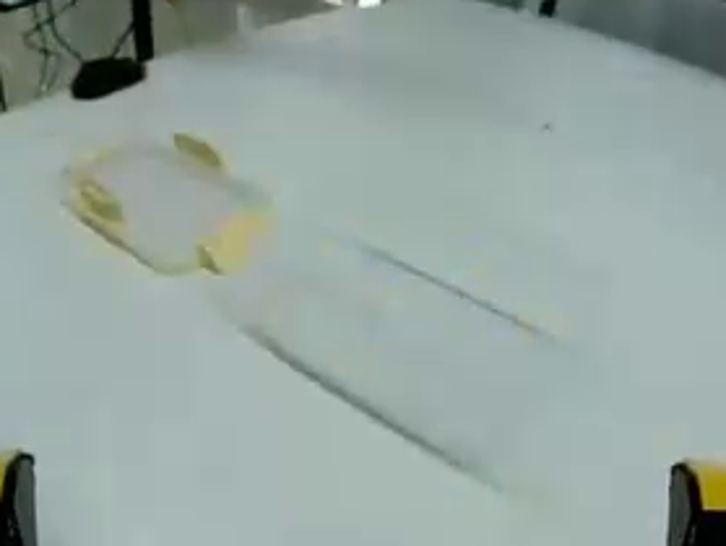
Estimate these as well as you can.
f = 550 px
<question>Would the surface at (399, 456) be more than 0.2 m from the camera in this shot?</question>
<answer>Yes.</answer>
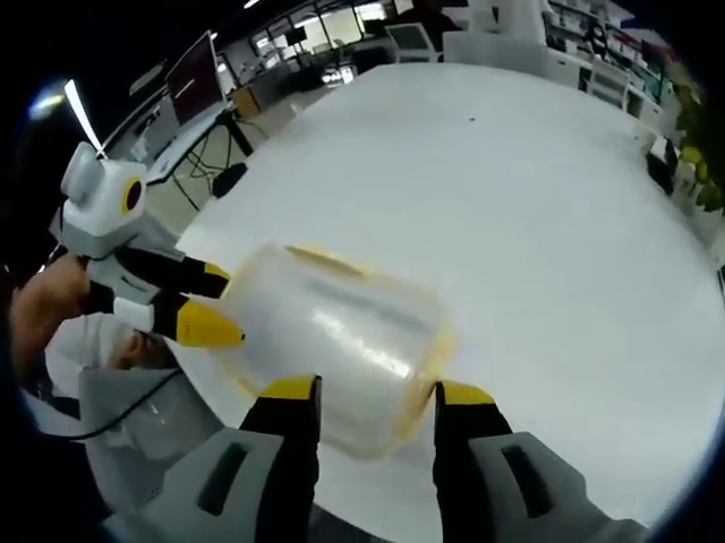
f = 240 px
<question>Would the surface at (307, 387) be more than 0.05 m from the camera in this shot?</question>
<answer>Yes.</answer>
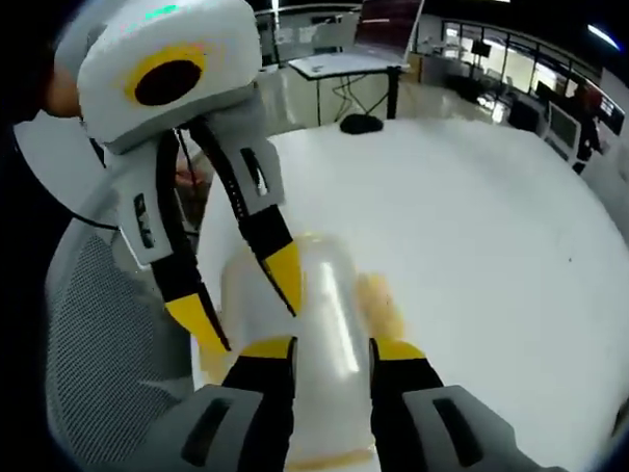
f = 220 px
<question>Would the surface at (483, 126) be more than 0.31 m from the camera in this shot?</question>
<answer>Yes.</answer>
